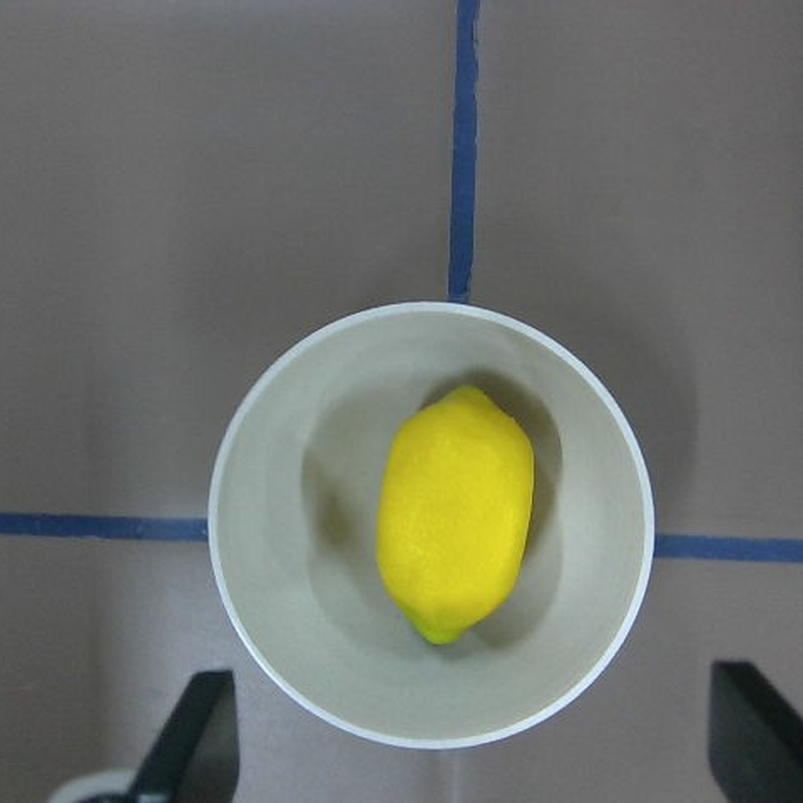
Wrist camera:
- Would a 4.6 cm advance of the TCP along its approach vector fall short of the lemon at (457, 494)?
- yes
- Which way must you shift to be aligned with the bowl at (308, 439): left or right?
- left
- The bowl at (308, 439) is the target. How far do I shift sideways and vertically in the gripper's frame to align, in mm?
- left 52 mm, then up 26 mm
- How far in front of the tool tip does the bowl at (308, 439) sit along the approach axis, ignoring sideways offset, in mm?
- about 151 mm
